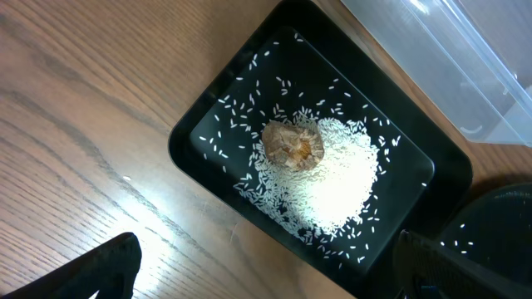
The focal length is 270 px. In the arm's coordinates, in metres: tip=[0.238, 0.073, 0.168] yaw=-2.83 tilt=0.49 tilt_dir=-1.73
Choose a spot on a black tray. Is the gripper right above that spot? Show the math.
Black tray: at (311, 61)
Spot straight below the gripper: (224, 180)
Error right in the image ≈ 0.089 m
Error up in the image ≈ 0.124 m
Image right, in the arm's axes = (cos(yaw), sin(yaw)) = (cos(-2.83), sin(-2.83)) = (-0.952, -0.307)
Image up, in the arm's axes = (-sin(yaw), cos(yaw)) = (0.307, -0.952)
Move = error right * image right + error up * image up = 0.089 * (-0.952, -0.307) + 0.124 * (0.307, -0.952) = (-0.047, -0.145) m
New position = tip + move = (0.238, 0.073) + (-0.047, -0.145) = (0.191, -0.072) m
Length of the move = sqrt((-0.047)^2 + (-0.145)^2) = 0.152 m
Lined up (within 0.02 m)? 0.152 >= 0.02, so no
